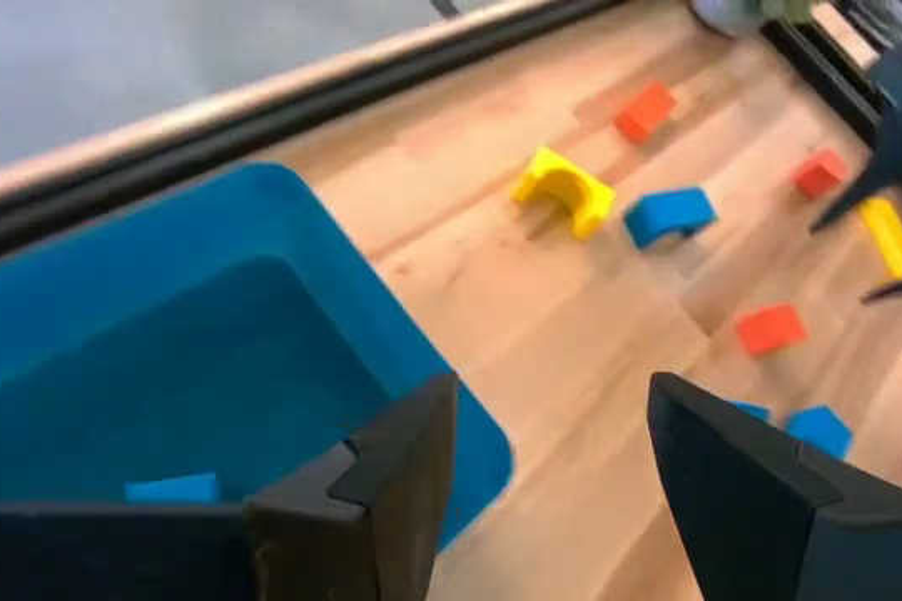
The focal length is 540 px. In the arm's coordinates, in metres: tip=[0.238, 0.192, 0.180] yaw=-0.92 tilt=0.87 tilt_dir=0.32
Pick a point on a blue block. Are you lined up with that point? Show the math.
Blue block: pixel (667, 211)
Where the gripper would land if lowered vertically: (396, 506)
Offset right in the picture ≈ 0.169 m
Offset up in the picture ≈ 0.202 m
Picture right, in the arm's axes = (cos(yaw), sin(yaw)) = (cos(-0.92), sin(-0.92)) = (0.606, -0.796)
Picture up, in the arm's axes = (-sin(yaw), cos(yaw)) = (0.796, 0.606)
Move = offset right × picture right + offset up × picture up = 0.169 × (0.606, -0.796) + 0.202 × (0.796, 0.606) = (0.263, -0.012) m
New position = tip + move = (0.238, 0.192) + (0.263, -0.012) = (0.501, 0.180) m
Distance to move = √(0.263² + (-0.012)²) = 0.263 m
Lined up (within 0.02 m)? 0.263 ≥ 0.02, so no
